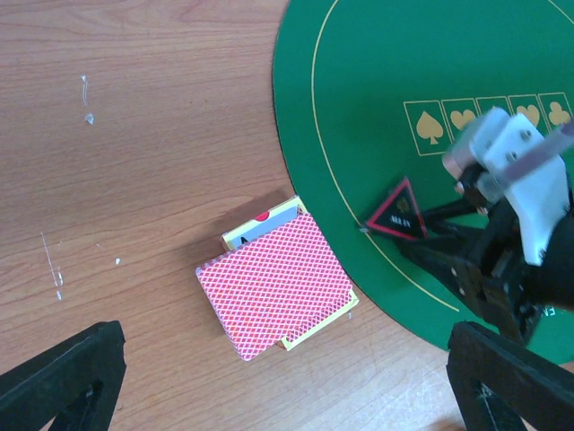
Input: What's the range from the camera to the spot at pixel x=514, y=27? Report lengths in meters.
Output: 0.404m from the camera.
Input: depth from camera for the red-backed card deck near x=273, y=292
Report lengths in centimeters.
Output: The camera is 23.2cm from the red-backed card deck near x=273, y=292.
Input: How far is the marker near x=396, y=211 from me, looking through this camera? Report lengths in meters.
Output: The depth is 0.297m.
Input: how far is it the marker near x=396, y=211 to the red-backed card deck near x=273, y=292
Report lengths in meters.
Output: I get 0.133m.
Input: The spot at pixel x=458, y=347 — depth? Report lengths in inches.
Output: I'd say 3.6in.
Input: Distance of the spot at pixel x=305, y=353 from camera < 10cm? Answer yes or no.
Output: no
